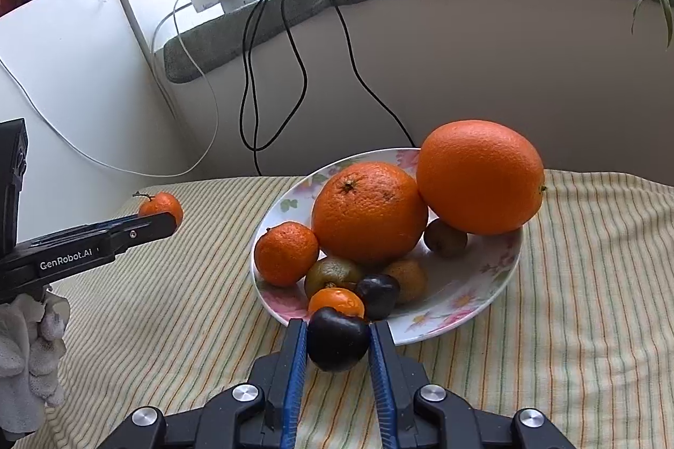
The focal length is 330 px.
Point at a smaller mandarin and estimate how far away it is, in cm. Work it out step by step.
Pixel: (286, 254)
Opposite edges: (262, 279), (308, 227)
Size in the image = sqrt((308 - 262)**2 + (279 - 227)**2) = 69 px
True size ~ 4.1 cm
Distance = focal length * true size / size in the image = 330 * 4.1 / 69 = 19.6 cm
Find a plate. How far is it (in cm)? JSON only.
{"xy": [471, 288], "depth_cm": 16.7}
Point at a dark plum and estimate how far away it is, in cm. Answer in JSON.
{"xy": [337, 337], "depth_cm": 11.5}
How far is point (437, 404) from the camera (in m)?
0.07
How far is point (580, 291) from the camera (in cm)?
16.4
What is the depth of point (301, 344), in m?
0.10
